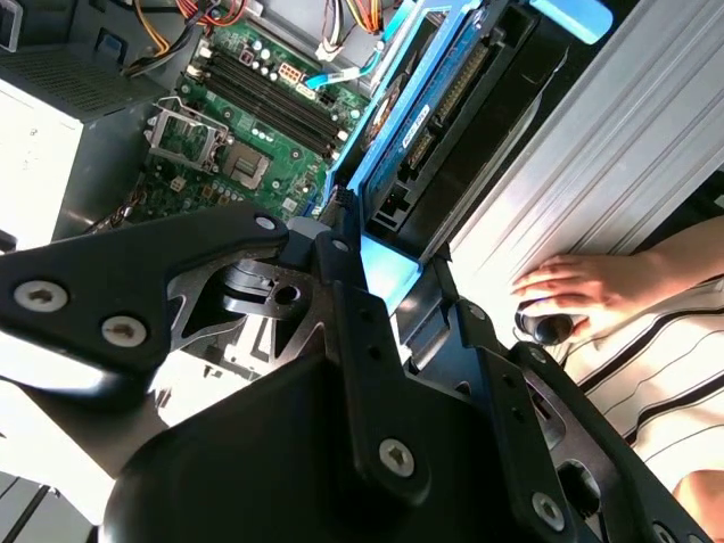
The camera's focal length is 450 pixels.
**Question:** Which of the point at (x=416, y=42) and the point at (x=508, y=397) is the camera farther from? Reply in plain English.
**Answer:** Of the point at (x=416, y=42) and the point at (x=508, y=397), the one with the larger depth is the point at (x=416, y=42).

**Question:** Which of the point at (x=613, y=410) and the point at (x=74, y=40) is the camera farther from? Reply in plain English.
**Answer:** Of the point at (x=613, y=410) and the point at (x=74, y=40), the one with the larger depth is the point at (x=613, y=410).

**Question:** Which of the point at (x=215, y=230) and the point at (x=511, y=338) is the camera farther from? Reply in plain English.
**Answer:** Of the point at (x=215, y=230) and the point at (x=511, y=338), the one with the larger depth is the point at (x=511, y=338).

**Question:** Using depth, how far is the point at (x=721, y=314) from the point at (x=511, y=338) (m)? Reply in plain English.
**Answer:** The distance of the point at (x=721, y=314) from the point at (x=511, y=338) is about 0.238 m.

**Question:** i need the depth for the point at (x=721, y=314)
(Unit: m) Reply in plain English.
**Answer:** In this image, the depth of the point at (x=721, y=314) is roughly 0.524 m.

